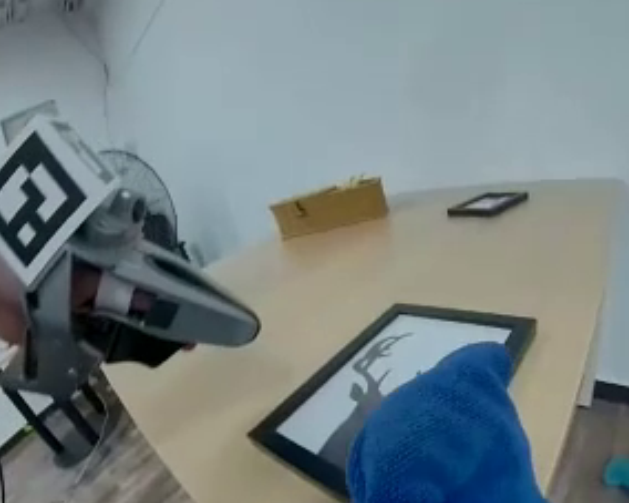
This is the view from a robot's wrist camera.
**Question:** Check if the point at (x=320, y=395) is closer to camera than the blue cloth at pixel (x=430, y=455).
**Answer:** No

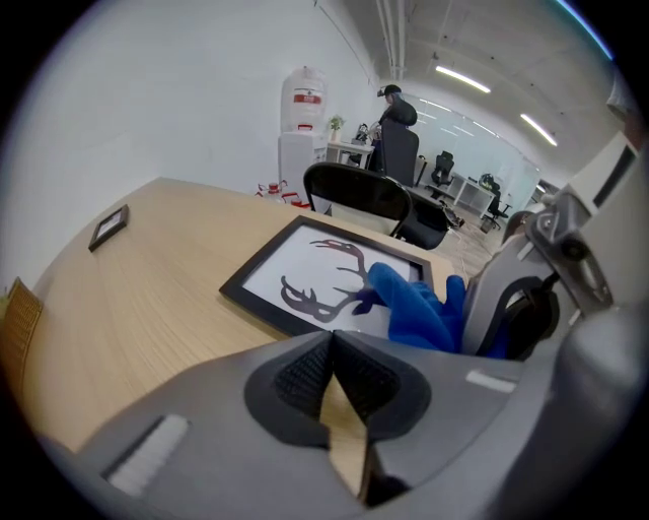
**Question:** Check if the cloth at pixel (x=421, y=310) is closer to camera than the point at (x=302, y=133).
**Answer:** Yes

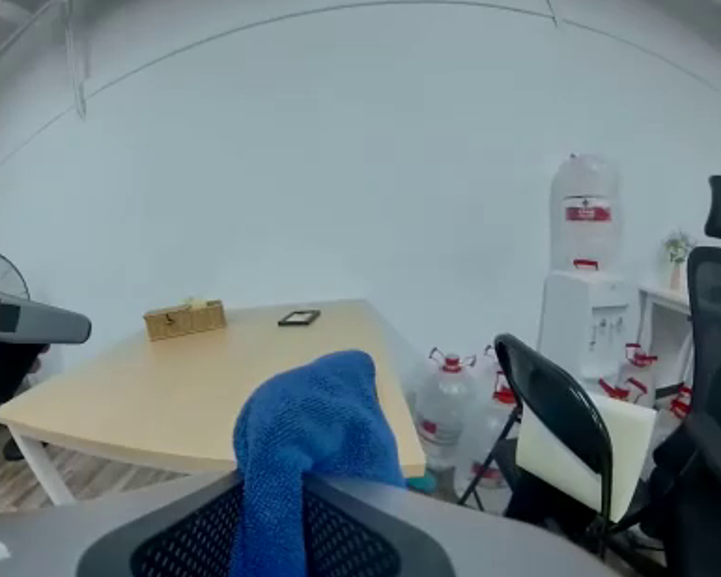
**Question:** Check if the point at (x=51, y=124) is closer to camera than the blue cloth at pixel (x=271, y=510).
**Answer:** No

